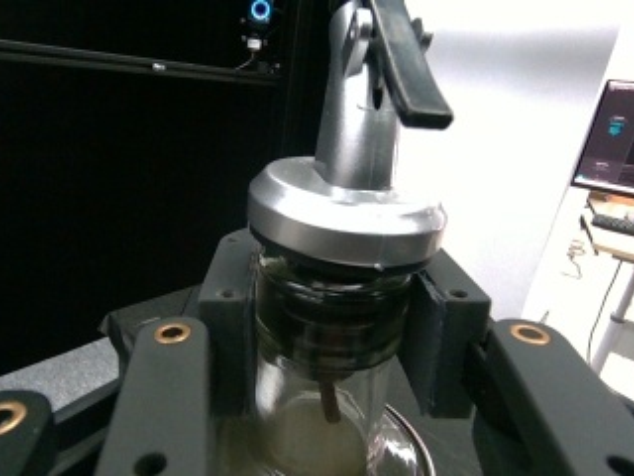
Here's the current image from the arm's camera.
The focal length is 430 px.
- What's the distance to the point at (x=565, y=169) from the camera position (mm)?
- That's 1527 millimetres.
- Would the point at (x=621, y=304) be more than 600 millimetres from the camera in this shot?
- yes
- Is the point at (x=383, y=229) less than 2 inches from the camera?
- no
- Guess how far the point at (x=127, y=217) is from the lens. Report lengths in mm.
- About 1317 millimetres from the camera.
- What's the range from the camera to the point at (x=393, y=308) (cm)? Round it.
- It's about 8 centimetres away.
